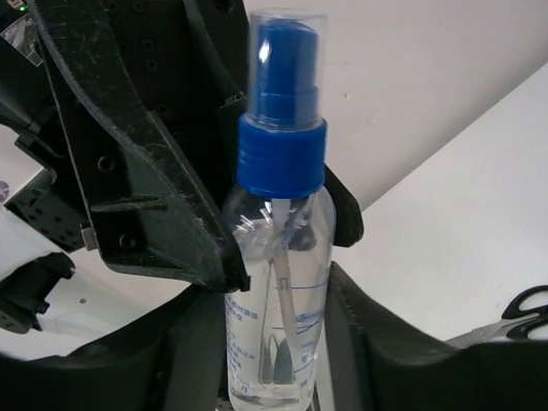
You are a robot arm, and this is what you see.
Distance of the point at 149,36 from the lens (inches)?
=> 7 inches
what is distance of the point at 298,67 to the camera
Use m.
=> 0.09 metres
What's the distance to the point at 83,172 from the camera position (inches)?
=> 6 inches
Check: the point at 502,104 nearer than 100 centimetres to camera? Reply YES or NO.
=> YES
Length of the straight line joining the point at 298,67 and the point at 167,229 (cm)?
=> 6 centimetres
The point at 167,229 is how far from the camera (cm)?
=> 12 centimetres
